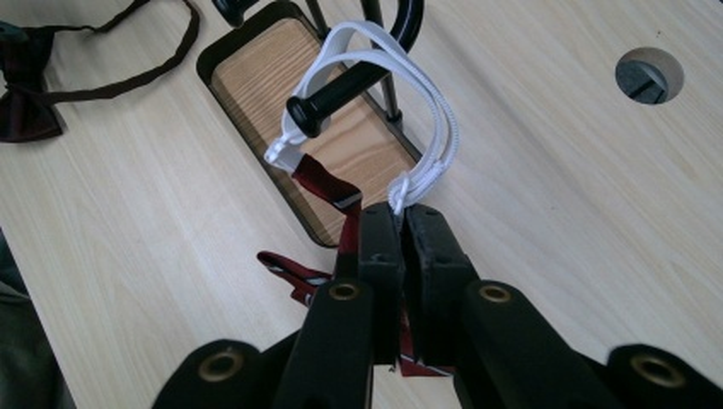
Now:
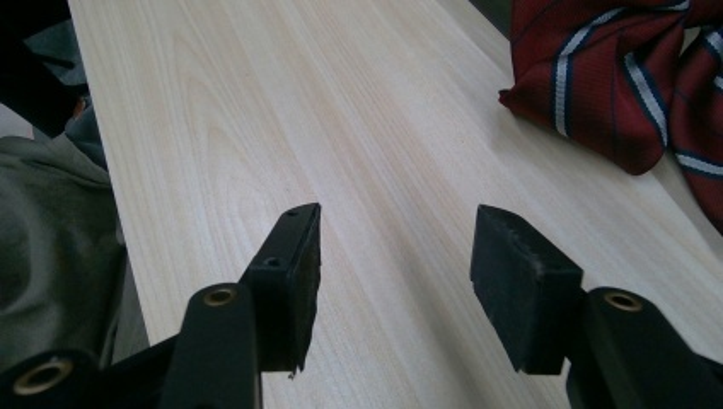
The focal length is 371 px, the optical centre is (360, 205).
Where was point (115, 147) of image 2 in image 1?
[42, 299]
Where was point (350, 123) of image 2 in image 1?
[212, 283]
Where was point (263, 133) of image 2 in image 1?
[154, 289]
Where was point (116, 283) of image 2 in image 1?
[57, 378]
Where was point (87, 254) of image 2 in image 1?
[28, 365]
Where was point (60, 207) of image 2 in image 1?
out of view
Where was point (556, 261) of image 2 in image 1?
on the gripper
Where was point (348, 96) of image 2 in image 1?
[210, 262]
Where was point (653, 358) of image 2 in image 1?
on the gripper
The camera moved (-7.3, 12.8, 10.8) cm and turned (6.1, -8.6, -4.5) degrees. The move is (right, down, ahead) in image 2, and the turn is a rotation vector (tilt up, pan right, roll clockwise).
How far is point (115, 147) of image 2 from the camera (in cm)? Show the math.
Match in image 1: (42, 299)
Lens distortion: small
Without the rotation = (42, 299) rotated by (-6.1, 8.6, 4.5) degrees = (114, 308)
Shift in y = 308 - 147 = 161 px
Pixels from centre = 308 - 205 = 103 px
Depth = (focal length * move down - pixels from centre * move ahead) / shift = (371 * 12.8 - 103 * 10.8) / 161 = (4748.8 - 1112.4) / 161 = 3636.4 / 161 = 22.6 cm
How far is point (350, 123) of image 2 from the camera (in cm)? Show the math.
Match in image 1: (212, 283)
Lens distortion: small
Without the rotation = (212, 283) rotated by (-6.1, 8.6, 4.5) degrees = (263, 311)
Shift in y = 311 - 123 = 188 px
Pixels from centre = 311 - 205 = 106 px
Depth = (focal length * move down - pixels from centre * move ahead) / shift = (371 * 12.8 - 106 * 10.8) / 188 = (4748.8 - 1144.8) / 188 = 3604 / 188 = 19.2 cm
